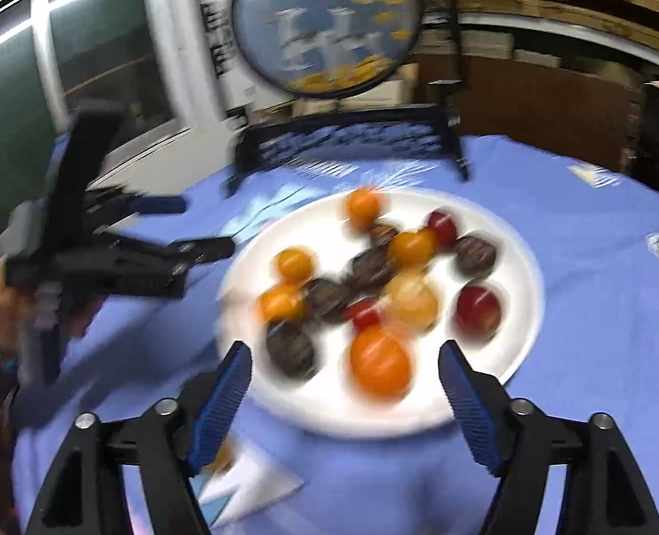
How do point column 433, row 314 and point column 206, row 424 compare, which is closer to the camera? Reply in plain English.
Of point column 433, row 314 and point column 206, row 424, nearest the camera position is point column 206, row 424.
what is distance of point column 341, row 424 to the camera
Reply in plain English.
Looking through the camera, point column 341, row 424 is about 15.0 cm away.
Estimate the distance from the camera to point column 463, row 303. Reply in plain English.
The distance between the lens and point column 463, row 303 is 19.1 cm.
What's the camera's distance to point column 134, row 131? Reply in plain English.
The camera depth at point column 134, row 131 is 108.1 cm.
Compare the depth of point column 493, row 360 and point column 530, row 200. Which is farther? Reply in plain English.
Of point column 493, row 360 and point column 530, row 200, the more distant from the viewpoint is point column 530, row 200.
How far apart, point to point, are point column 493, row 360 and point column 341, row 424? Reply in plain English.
A straight line from point column 493, row 360 to point column 341, row 424 would be 10.5 cm long.
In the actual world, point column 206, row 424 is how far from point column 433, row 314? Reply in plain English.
Going straight from point column 206, row 424 to point column 433, row 314 covers 16.7 cm.
